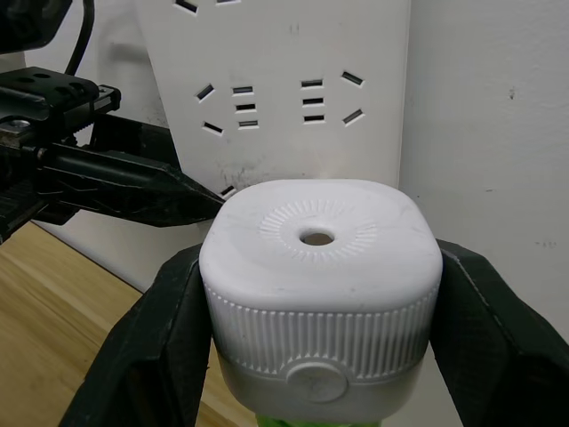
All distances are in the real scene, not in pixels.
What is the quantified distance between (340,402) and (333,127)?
0.261 feet

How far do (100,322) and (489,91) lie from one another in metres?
0.403

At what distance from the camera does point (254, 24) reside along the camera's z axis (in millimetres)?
99

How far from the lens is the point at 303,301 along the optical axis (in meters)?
0.066

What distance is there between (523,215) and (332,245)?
0.114 m

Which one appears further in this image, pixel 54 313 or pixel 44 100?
pixel 54 313

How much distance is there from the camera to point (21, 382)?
0.319m

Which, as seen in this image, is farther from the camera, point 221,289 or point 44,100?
point 44,100

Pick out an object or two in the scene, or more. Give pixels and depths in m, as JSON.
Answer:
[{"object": "white mosquito repellent heater", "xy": [319, 259], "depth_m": 0.075}]

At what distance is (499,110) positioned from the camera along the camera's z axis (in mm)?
131

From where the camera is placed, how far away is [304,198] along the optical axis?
101mm

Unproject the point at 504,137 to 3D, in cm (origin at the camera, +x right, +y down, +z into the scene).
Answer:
(8.6, -3.0, 13.6)

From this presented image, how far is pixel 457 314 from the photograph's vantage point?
7.5 cm

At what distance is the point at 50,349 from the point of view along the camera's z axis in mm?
345

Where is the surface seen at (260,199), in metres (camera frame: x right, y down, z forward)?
(-0.007, -0.004, 0.100)

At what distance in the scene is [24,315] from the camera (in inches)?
14.73

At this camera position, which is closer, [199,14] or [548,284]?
[199,14]

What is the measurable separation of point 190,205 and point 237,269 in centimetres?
6.3
